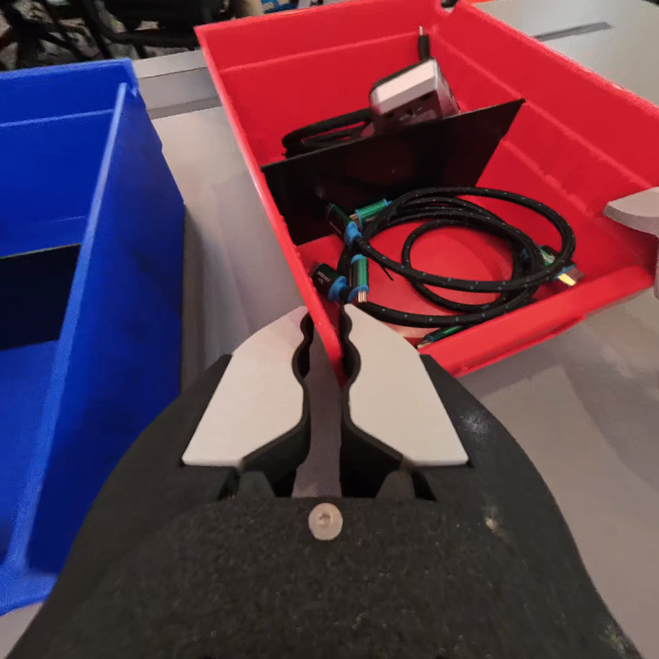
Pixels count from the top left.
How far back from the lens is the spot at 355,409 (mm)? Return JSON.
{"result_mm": 75}
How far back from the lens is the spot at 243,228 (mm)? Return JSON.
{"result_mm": 260}
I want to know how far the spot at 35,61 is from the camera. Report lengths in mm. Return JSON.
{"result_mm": 1818}
